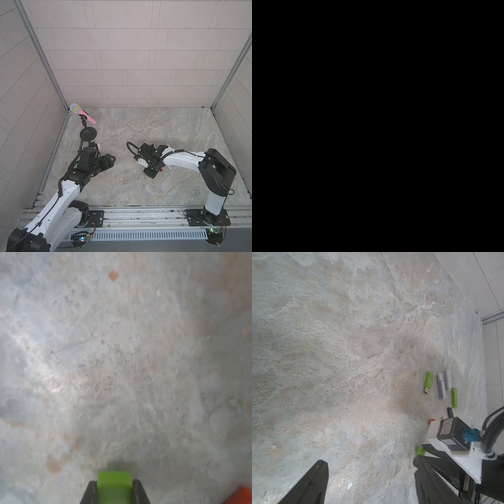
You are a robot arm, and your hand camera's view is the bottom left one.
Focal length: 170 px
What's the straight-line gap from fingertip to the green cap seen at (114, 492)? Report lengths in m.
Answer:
~0.009 m.
